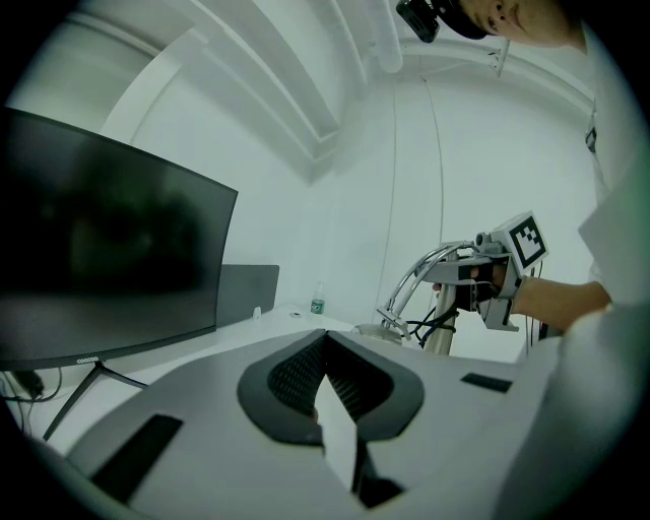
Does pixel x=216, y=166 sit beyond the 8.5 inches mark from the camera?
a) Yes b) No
a)
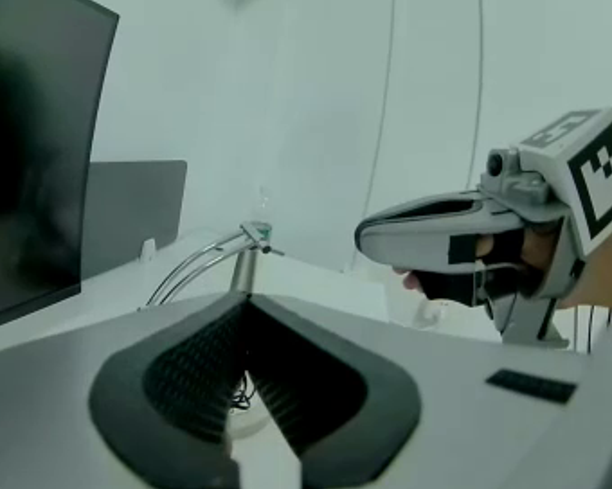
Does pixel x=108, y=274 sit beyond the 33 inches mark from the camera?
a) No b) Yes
a)
